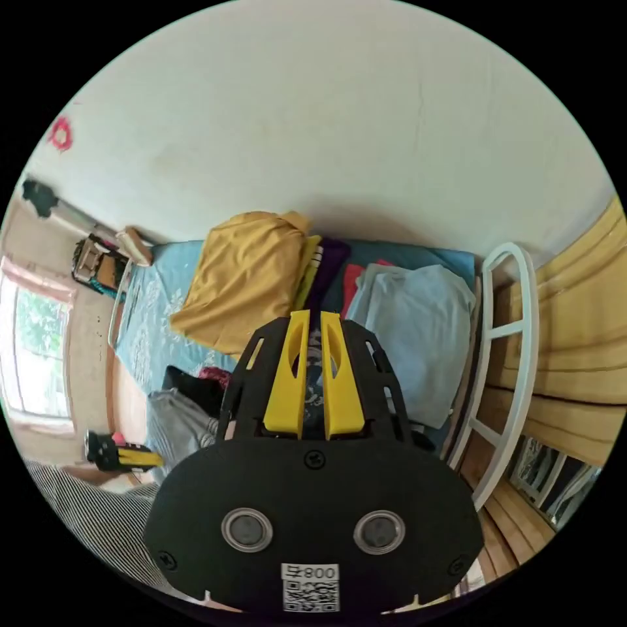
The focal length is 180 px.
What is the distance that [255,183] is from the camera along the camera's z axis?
41.8cm

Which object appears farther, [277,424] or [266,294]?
[266,294]

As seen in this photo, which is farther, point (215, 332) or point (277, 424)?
point (215, 332)

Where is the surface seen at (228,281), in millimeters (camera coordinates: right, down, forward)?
(-215, -92, 418)

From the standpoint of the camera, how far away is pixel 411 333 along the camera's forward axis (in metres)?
0.391

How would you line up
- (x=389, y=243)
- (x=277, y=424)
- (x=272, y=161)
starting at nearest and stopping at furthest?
(x=277, y=424) < (x=272, y=161) < (x=389, y=243)

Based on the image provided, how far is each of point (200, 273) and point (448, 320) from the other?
26.01 inches

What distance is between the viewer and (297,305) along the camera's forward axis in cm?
47.3

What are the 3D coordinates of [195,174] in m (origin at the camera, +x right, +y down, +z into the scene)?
(-0.374, -0.452, 0.386)

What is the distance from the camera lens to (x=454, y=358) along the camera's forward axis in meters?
0.356

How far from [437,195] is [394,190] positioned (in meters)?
0.103

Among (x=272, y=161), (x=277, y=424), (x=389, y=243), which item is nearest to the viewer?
(x=277, y=424)

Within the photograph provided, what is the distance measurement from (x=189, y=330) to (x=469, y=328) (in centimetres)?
73.8

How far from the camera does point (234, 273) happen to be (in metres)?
0.419

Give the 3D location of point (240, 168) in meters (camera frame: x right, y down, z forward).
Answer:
(-0.202, -0.405, 0.366)

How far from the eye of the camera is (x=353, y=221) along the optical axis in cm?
48.8

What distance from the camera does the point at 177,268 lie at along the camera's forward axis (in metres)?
0.871

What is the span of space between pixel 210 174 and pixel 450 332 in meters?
0.795

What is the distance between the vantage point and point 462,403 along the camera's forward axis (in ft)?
1.284

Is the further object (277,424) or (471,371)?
(471,371)

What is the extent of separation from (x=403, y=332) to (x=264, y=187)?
1.759 ft

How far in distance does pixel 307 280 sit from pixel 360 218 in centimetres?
23.9

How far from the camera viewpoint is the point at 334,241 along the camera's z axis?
549 mm
